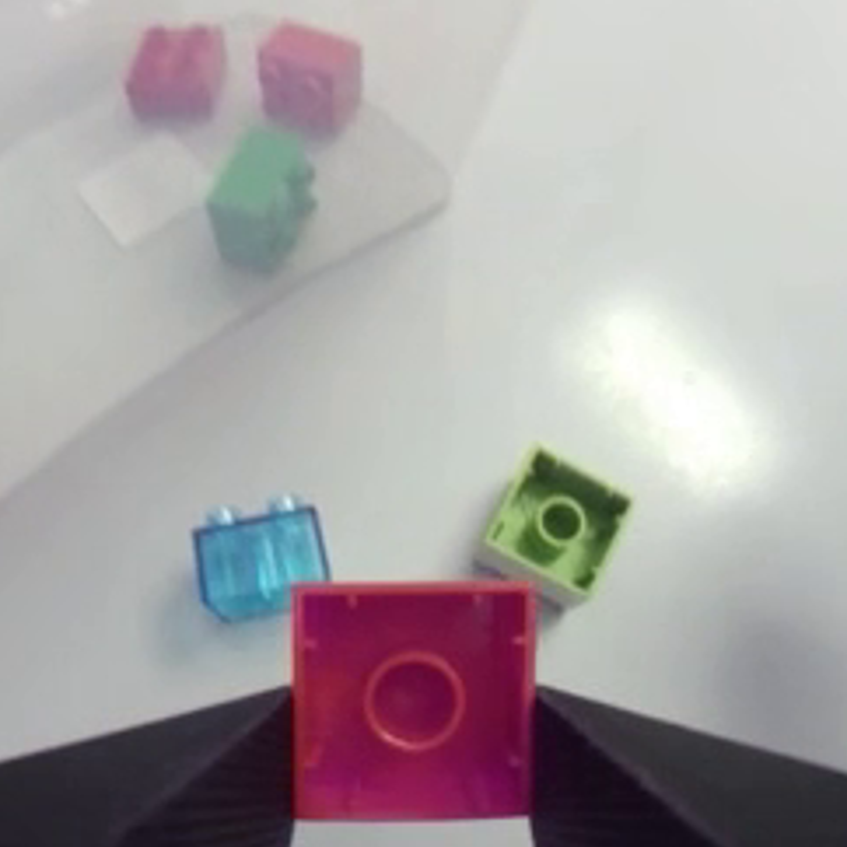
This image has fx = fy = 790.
Determine whether the translucent blue duplo brick seen at (x=260, y=551) is narrower than 2 centimetres. (Y/N) -> N.
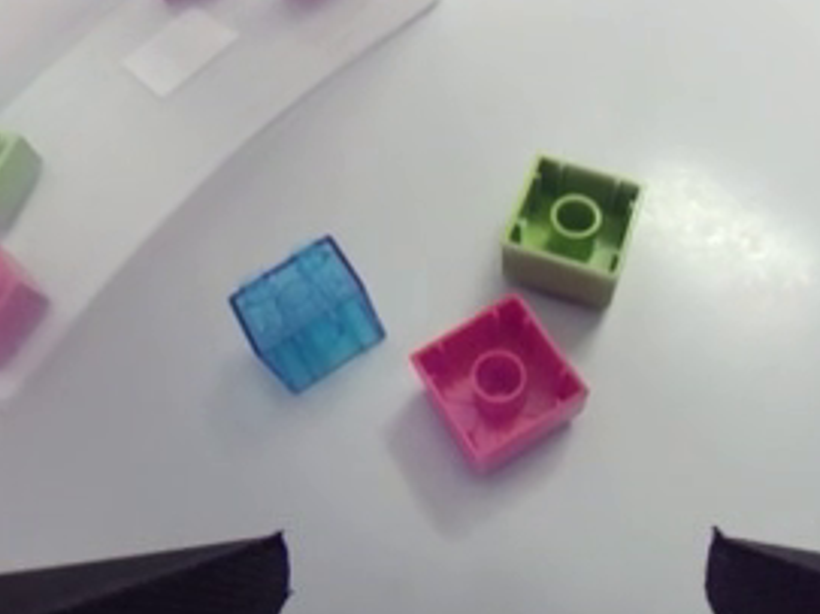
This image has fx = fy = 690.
Determine whether the lime green brick seen at (x=567, y=234) is narrower than 2 centimetres. (Y/N) -> N.
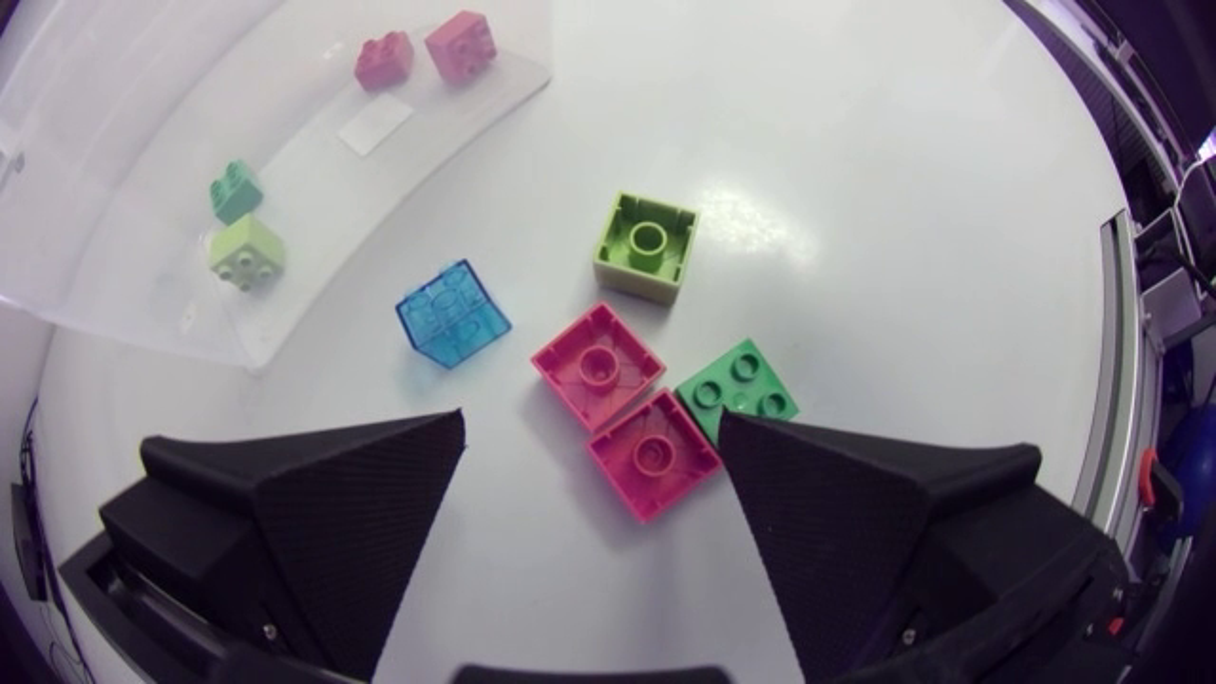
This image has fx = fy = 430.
Determine whether the pink brick seen at (x=652, y=453) is narrower than 6 centimetres. (Y/N) -> Y.
